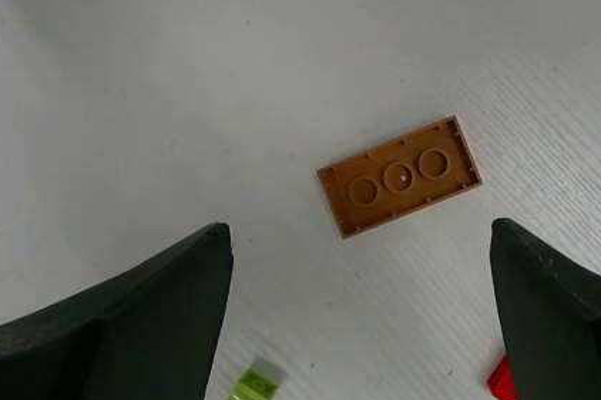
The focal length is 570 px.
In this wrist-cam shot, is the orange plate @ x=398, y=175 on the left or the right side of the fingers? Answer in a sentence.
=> With respect to the fingers, the orange plate @ x=398, y=175 is located on the right.
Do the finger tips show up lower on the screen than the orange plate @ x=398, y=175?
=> Yes.
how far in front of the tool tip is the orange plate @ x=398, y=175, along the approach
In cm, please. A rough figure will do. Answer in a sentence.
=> Measured along the approach axis, the fingertips are short of the orange plate @ x=398, y=175 by 7 centimeters.
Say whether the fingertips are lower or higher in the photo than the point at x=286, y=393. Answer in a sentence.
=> The fingertips are higher in the photo.
